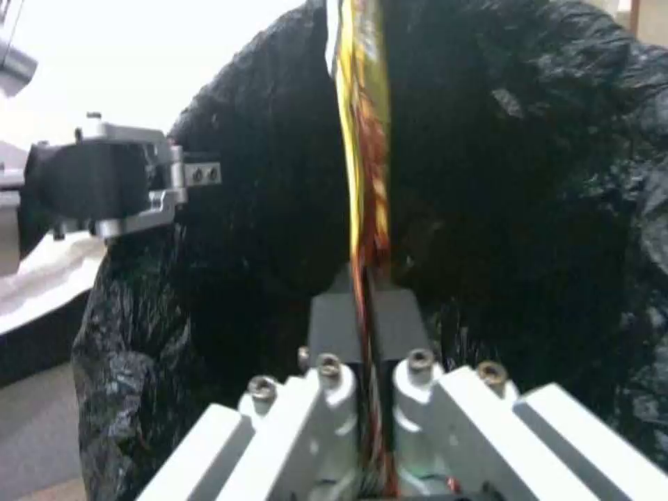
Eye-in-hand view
### Looking at this photo, is pixel (9, 433) farther from the camera than pixel (188, 162)? Reply YES or NO.
YES

### How far off is pixel (218, 84) from whoever took this picture?
0.229 m

### What is the distance between the camera and pixel (133, 156)?
0.174 m

### Find the real distance, not the image one, between pixel (188, 162) and pixel (50, 290).
0.366 m

### Along the viewing direction, how far away is pixel (50, 290)?
0.436 m

### How far from the camera would you say pixel (59, 465) is?
0.587 m

